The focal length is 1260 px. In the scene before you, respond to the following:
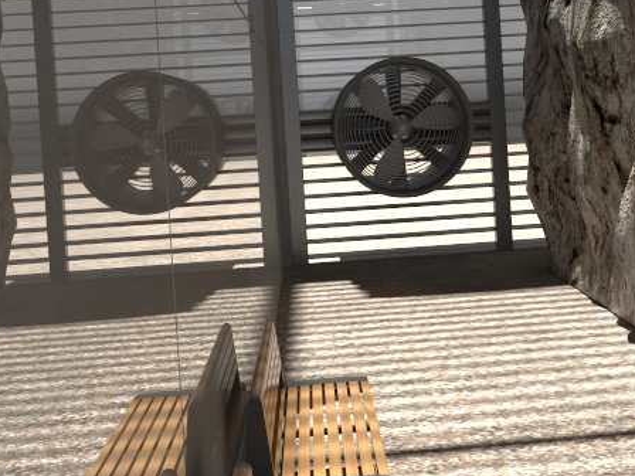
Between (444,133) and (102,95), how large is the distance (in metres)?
12.3

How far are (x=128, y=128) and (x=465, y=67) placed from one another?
42.9ft

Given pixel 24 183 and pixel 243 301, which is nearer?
pixel 24 183

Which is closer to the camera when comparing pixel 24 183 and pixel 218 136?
pixel 24 183

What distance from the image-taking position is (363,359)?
950cm

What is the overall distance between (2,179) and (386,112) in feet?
43.4

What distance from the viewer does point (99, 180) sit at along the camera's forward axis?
7.56ft

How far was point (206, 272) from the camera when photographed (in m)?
4.37

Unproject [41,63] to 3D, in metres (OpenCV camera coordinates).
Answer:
(-0.40, -0.25, 1.85)

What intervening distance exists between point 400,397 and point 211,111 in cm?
361

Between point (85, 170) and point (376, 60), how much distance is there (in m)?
13.6

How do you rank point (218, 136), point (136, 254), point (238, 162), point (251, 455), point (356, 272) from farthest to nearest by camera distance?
point (356, 272)
point (238, 162)
point (218, 136)
point (251, 455)
point (136, 254)

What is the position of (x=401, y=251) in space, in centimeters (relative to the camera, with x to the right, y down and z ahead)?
(105, 17, 1563)

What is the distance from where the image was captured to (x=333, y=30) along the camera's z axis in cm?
1533

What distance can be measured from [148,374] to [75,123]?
2.79 ft

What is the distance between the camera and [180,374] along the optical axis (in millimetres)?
3430

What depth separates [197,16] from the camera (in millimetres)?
4604

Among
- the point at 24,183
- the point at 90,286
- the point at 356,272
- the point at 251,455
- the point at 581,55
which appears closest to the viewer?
the point at 24,183

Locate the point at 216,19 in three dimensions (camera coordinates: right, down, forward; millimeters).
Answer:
(-447, -968, 5575)

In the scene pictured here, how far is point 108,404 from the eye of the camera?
228 cm

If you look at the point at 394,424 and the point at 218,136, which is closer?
the point at 218,136

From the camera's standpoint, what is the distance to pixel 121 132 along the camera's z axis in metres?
2.59

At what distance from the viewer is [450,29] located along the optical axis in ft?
51.0
